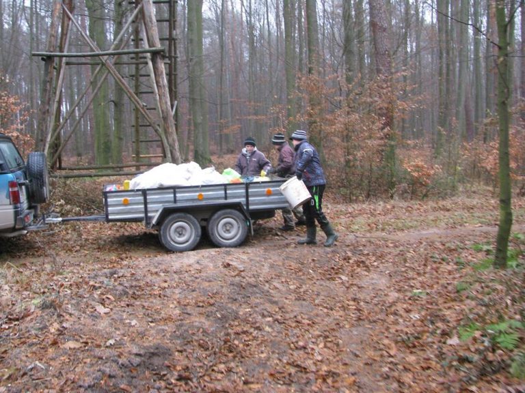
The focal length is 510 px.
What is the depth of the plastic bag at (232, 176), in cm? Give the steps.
Edges: (225, 169), (238, 182)
True span ≈ 35.2 cm
Span in pixels = √((238 - 225)² + (182 - 169)²) = 18 px
Distance = focal length · true span / span in pixels = 510 · 35.2 / 18 = 997.3 cm
